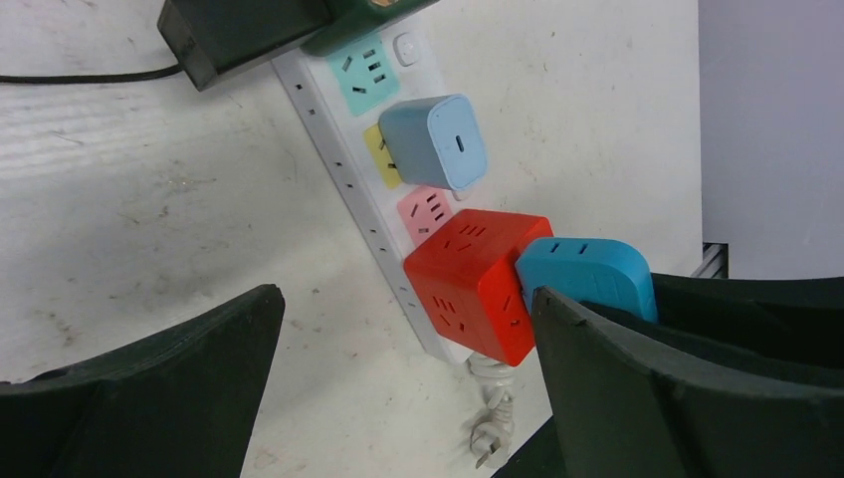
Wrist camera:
Which side of the red adapter at <461, 264>, right or left in the image, would need padding to protect it from a sideways knock against the black adapter at <224, 35>?
Answer:
left
With y measured upward from the image's bottom edge, is the y of the red adapter at <461, 264> greater than the y of the plug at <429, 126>?
Answer:
no
In a mirrored, selfie-style preview of this shot, which way from the black adapter at <224, 35> is the plug: left or right?
Answer:
left
If the items were numbered upward starting from the bottom of the picture, which of the red adapter at <461, 264> or the plug gets the smaller number?
Answer:
the red adapter
